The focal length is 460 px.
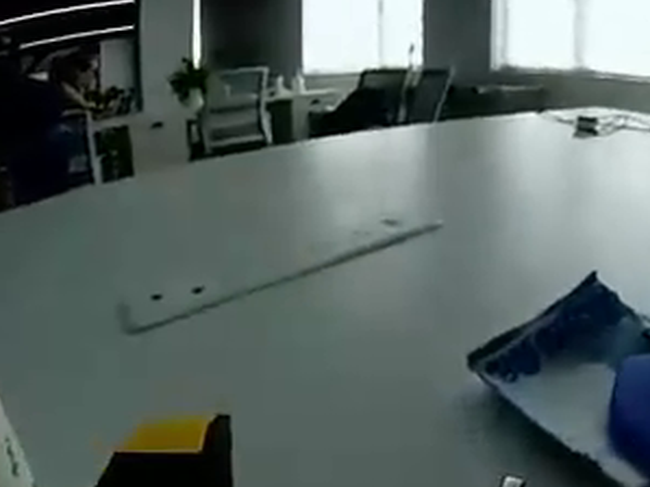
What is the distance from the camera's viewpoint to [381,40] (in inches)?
131.70

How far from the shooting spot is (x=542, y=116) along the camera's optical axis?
123.7 cm

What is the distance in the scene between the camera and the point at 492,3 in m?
2.36

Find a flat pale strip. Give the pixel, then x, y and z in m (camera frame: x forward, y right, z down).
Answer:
(279, 272), at (0.364, -0.037, 0.023)

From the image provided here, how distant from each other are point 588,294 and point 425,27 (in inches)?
123.45

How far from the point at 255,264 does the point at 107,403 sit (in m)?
0.19

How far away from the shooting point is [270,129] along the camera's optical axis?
333.9 centimetres

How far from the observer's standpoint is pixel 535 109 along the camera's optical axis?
218.7 centimetres

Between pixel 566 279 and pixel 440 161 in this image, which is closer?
pixel 566 279

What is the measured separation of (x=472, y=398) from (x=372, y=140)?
31.31 inches

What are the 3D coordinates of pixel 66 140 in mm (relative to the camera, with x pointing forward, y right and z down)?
(1968, -1314, -464)

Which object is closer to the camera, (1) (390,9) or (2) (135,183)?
(2) (135,183)

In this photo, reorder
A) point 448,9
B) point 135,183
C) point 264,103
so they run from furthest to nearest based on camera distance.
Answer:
point 264,103, point 448,9, point 135,183

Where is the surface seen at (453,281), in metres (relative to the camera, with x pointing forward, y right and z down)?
(0.319, 0.091, 0.028)

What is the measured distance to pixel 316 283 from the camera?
1.117 feet

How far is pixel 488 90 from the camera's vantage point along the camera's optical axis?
2.20m

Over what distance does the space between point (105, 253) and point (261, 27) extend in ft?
16.39

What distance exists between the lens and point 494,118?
1.19 meters
